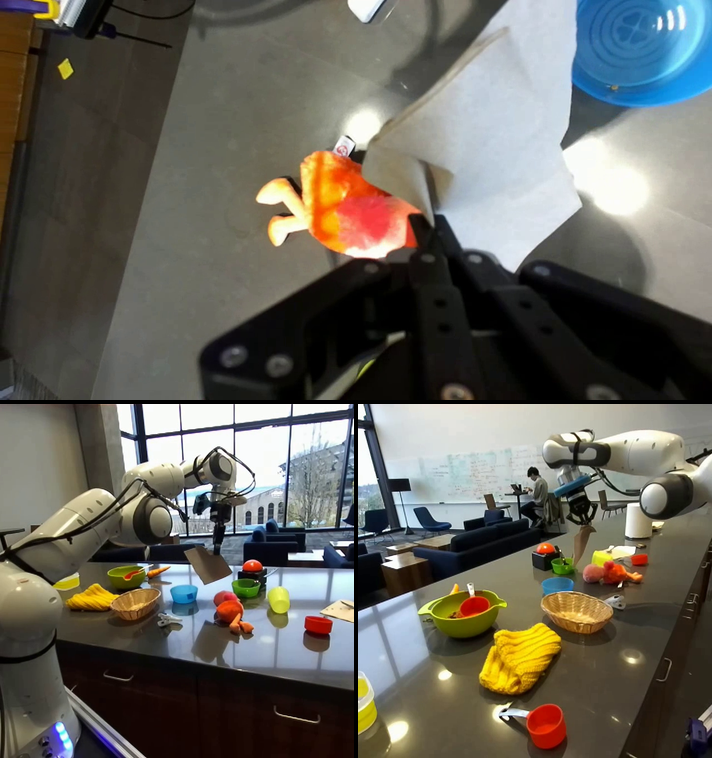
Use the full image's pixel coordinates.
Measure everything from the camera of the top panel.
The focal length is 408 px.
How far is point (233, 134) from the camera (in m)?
0.45
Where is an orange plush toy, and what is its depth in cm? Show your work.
Location: (327, 193)
Edges: (332, 250), (346, 157)
Apparent size = sqrt((346 - 332)**2 + (250 - 157)**2) = 94 px
True size ~ 8.2 cm
Depth = focal length * true size / apparent size = 408 * 8.2 / 94 = 35.6 cm
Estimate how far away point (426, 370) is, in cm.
7.3
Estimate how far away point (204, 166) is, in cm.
47.1
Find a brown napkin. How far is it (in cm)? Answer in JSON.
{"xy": [492, 138], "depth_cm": 14.9}
